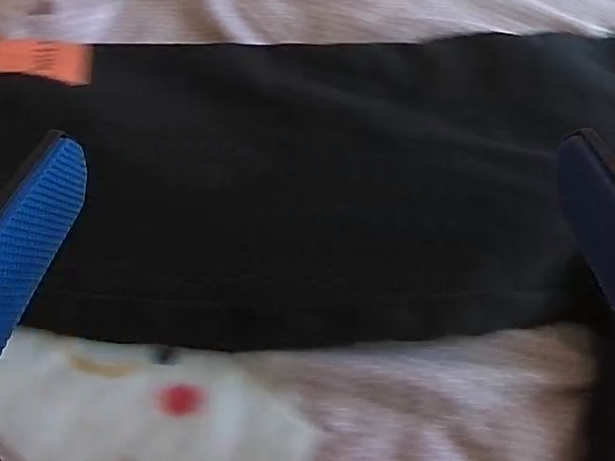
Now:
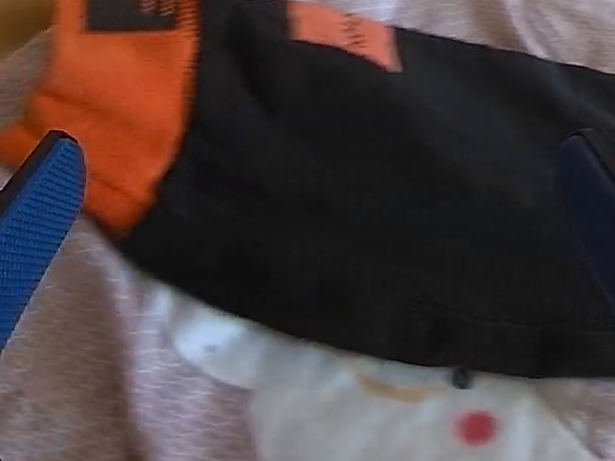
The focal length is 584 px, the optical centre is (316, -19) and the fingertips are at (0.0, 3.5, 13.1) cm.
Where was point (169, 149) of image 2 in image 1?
out of view
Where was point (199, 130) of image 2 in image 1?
out of view
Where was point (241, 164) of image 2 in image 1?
out of view
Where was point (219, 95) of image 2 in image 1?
out of view
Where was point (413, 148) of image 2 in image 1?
[92, 149]
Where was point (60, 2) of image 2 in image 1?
out of view
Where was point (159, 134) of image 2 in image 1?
out of view
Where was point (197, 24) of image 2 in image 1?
out of view
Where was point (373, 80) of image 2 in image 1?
[57, 95]
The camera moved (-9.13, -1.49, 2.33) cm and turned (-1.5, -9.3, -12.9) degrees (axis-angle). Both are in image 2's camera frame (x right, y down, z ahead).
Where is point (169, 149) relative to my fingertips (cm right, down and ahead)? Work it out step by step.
Match in image 1: out of view, so can't triangulate
Estimated depth ≈ 16.6 cm
Right of the camera ≈ -4.4 cm
Down from the camera ≈ 5.0 cm
Offset = (right, down, depth) − fingertips = (-4.4, 5.0, 16.6) − (0.0, 3.5, 13.1) = (-4.4, 1.5, 3.5) cm
Is that point where the fingertips would close? no
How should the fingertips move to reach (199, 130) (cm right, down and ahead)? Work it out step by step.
Match in image 1: out of view, so can't triangulate
Estimated depth ≈ 17.2 cm
Right of the camera ≈ -3.6 cm
Down from the camera ≈ 4.6 cm
Offset = (right, down, depth) − fingertips = (-3.6, 4.6, 17.2) − (0.0, 3.5, 13.1) = (-3.6, 1.1, 4.1) cm
Is that point where the fingertips would close? no
